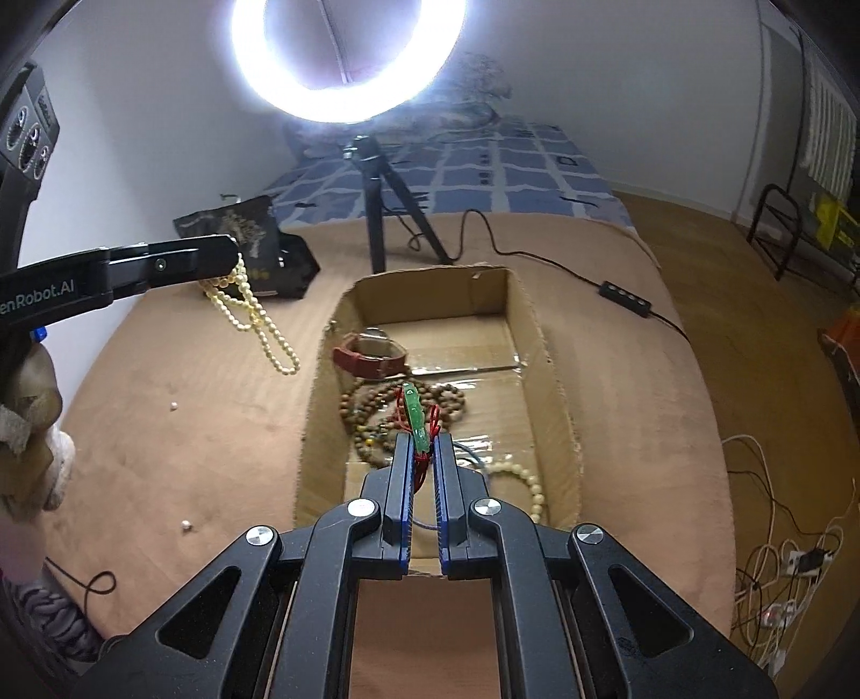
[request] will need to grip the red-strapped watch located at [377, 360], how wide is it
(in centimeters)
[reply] about 6.6cm
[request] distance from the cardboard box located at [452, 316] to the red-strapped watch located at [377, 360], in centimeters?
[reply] about 12.2cm
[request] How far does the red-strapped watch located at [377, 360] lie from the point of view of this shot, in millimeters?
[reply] about 269mm
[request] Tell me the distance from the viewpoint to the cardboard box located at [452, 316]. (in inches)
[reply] about 14.1in
